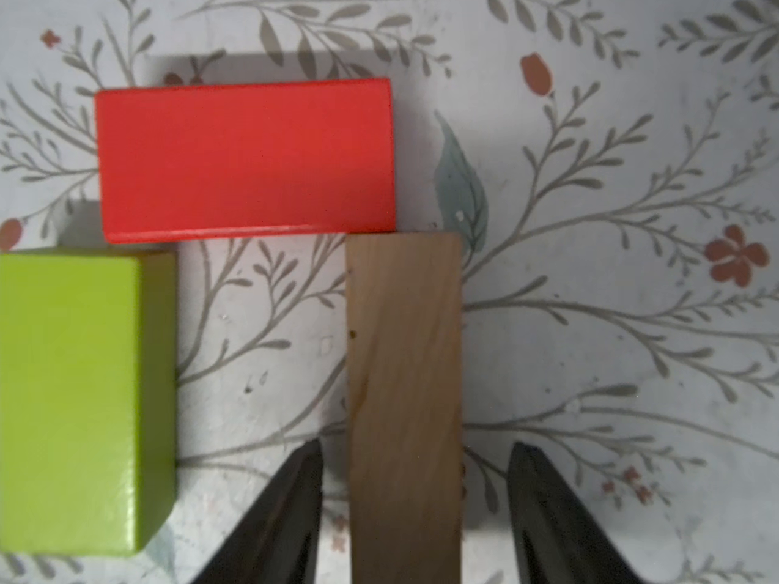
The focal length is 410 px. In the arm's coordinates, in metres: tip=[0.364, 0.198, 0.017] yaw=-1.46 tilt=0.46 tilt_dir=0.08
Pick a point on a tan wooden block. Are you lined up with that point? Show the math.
Tan wooden block: at (405, 415)
Going straight down, the gripper lands at: (424, 468)
Offset right in the image ≈ -0.004 m
Offset up in the image ≈ 0.016 m
Image right, in the arm's axes = (cos(yaw), sin(yaw)) = (cos(-1.46), sin(-1.46)) = (0.111, -0.994)
Image up, in the arm's axes = (-sin(yaw), cos(yaw)) = (0.994, 0.111)
Move = offset right × image right + offset up × image up = -0.004 × (0.111, -0.994) + 0.016 × (0.994, 0.111) = (0.015, 0.006) m
Target = tip + move = (0.364, 0.198) + (0.015, 0.006) = (0.379, 0.204) m
Length of the move = √(0.015² + 0.006²) = 0.016 m
Lined up (within 0.02 m)? 0.016 < 0.02, so yes
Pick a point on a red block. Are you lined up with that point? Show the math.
Red block: at (245, 161)
Going straight down, the gripper lands at: (424, 468)
Offset right in the image ≈ -0.037 m
Offset up in the image ≈ 0.064 m
Image right, in the arm's axes = (cos(yaw), sin(yaw)) = (cos(-1.46), sin(-1.46)) = (0.111, -0.994)
Image up, in the arm's axes = (-sin(yaw), cos(yaw)) = (0.994, 0.111)
Move = offset right × image right + offset up × image up = -0.037 × (0.111, -0.994) + 0.064 × (0.994, 0.111) = (0.060, 0.044) m
Target = tip + move = (0.364, 0.198) + (0.060, 0.044) = (0.424, 0.242) m
Length of the move = √(0.060² + 0.044²) = 0.074 m
Lined up (within 0.02 m)? 0.074 ≥ 0.02, so no
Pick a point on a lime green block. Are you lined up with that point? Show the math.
Lime green block: at (74, 402)
Going straight down, the gripper lands at: (424, 468)
Offset right in the image ≈ -0.074 m
Offset up in the image ≈ 0.017 m
Image right, in the arm's axes = (cos(yaw), sin(yaw)) = (cos(-1.46), sin(-1.46)) = (0.111, -0.994)
Image up, in the arm's axes = (-sin(yaw), cos(yaw)) = (0.994, 0.111)
Move = offset right × image right + offset up × image up = -0.074 × (0.111, -0.994) + 0.017 × (0.994, 0.111) = (0.009, 0.075) m
Target = tip + move = (0.364, 0.198) + (0.009, 0.075) = (0.373, 0.273) m
Length of the move = √(0.009² + 0.075²) = 0.076 m
Lined up (within 0.02 m)? 0.076 ≥ 0.02, so no
